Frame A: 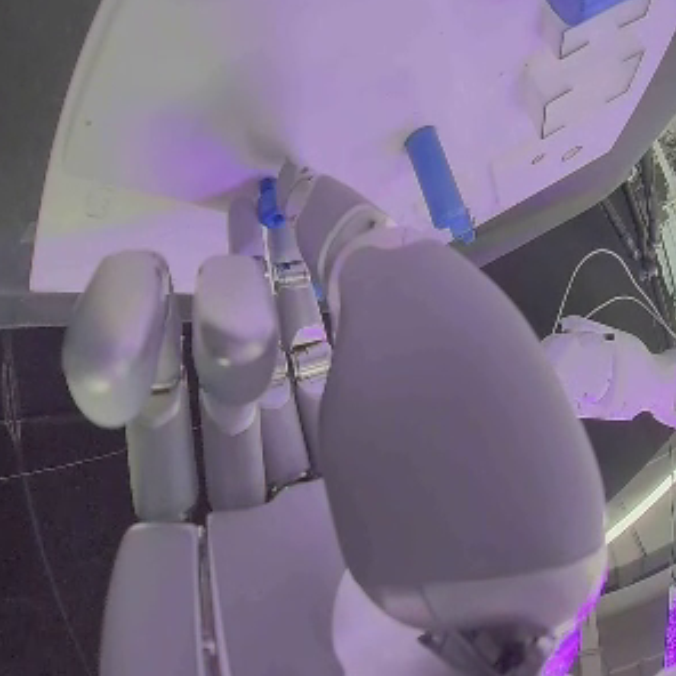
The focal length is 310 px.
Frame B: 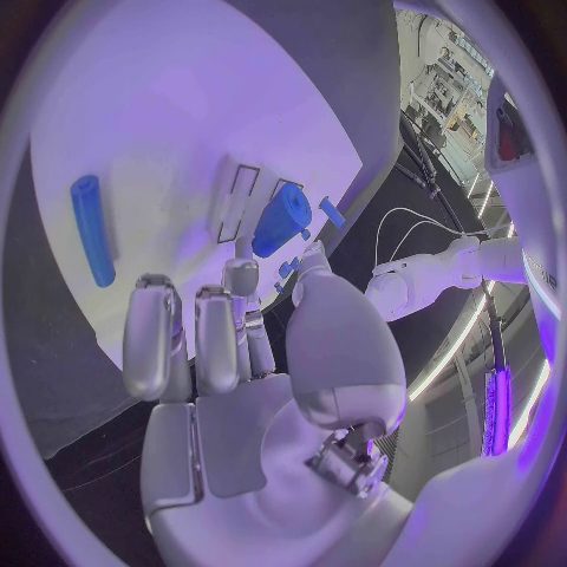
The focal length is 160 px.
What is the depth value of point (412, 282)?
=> Roughly 11.2 inches
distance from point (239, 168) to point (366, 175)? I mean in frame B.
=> Roughly 14.1 inches
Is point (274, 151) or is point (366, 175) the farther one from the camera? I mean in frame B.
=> Point (366, 175)
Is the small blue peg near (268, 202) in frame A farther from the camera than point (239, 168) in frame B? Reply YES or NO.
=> YES
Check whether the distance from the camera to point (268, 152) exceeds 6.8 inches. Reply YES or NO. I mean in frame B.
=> NO
